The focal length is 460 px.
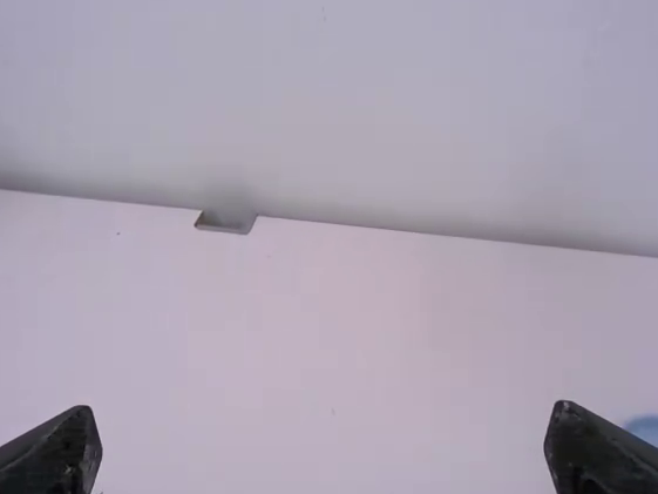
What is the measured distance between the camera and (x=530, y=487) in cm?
29.0

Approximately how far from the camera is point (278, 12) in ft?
1.247

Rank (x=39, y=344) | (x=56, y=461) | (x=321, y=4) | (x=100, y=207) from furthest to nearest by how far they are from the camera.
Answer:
(x=100, y=207) → (x=39, y=344) → (x=321, y=4) → (x=56, y=461)

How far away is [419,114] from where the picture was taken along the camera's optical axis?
414 mm

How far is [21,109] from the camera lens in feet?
1.680

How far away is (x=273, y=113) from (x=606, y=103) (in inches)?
11.22

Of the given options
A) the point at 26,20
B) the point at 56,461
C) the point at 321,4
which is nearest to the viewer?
the point at 56,461

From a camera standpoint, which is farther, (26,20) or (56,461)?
(26,20)

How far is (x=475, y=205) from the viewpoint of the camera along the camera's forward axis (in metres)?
0.466

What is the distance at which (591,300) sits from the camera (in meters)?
0.398

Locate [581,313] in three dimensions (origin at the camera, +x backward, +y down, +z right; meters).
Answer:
(-0.389, 0.057, 0.213)

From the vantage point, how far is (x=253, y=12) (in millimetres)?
384

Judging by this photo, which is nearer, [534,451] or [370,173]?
[534,451]

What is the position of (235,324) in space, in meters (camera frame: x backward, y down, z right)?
(-0.400, 0.068, -0.082)

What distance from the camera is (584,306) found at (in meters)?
0.395

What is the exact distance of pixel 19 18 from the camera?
43.5cm

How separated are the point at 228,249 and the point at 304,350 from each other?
0.494 feet

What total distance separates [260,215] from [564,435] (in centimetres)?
47.3

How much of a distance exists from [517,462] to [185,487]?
22.3 centimetres

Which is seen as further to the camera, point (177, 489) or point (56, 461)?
point (177, 489)

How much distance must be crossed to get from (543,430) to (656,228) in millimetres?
247

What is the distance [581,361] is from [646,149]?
0.618 ft

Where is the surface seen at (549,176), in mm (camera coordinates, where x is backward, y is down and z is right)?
(-427, -65, 203)
